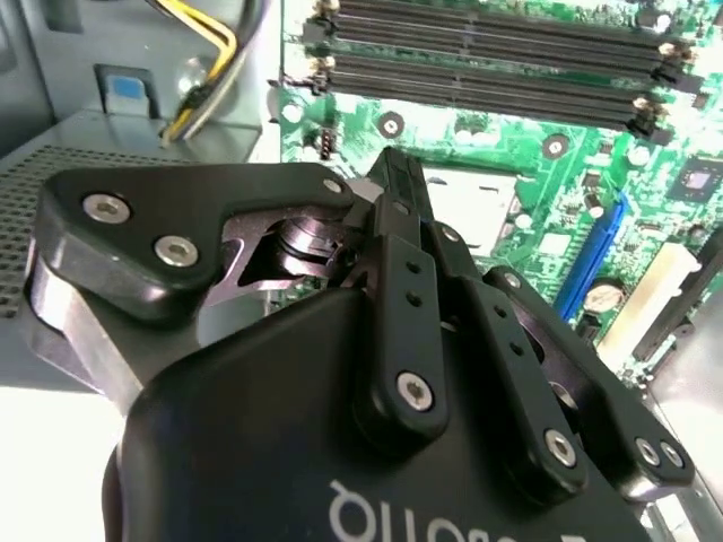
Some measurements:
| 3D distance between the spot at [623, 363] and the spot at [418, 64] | 23.4cm |
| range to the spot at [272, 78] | 19.7cm |
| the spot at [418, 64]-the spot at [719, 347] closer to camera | The spot at [418, 64] |
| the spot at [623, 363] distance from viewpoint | 28.9cm |
